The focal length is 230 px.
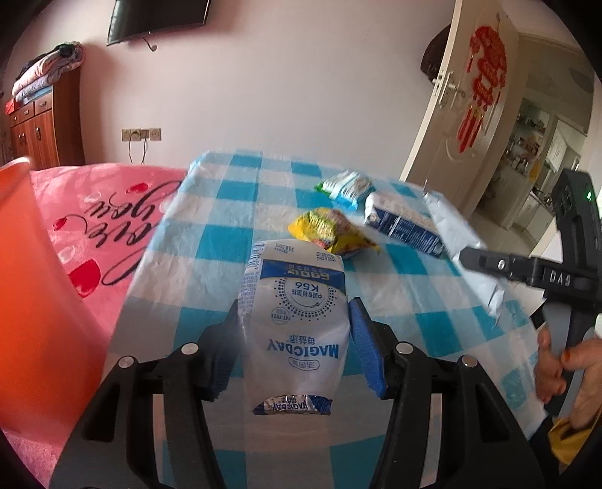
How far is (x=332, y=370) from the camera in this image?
90 millimetres

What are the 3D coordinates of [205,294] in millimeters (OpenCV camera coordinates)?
(-80, 43, 188)

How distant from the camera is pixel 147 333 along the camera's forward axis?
145 mm

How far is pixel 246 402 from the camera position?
0.427 feet

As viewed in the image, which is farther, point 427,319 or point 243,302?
point 427,319

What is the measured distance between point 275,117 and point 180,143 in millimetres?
655

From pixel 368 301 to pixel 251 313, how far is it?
6.11 inches

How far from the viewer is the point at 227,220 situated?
266 mm

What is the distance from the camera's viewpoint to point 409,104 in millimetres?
1159

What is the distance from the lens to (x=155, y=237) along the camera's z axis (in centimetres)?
21.8

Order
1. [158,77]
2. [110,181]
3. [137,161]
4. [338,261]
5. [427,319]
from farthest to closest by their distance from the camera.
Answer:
[137,161], [158,77], [110,181], [427,319], [338,261]

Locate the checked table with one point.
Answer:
(225, 233)

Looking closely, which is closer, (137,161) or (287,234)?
(287,234)

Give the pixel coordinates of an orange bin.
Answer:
[34, 282]

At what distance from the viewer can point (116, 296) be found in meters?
0.258

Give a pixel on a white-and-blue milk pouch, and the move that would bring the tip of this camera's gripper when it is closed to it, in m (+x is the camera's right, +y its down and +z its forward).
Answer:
(297, 316), offset (0.000, -0.002, -0.028)

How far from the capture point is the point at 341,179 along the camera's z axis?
14.11 inches

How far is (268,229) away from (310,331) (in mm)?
185

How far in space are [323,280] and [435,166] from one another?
1.335m

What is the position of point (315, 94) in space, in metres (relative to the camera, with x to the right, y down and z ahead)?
(0.106, -0.889, 1.149)
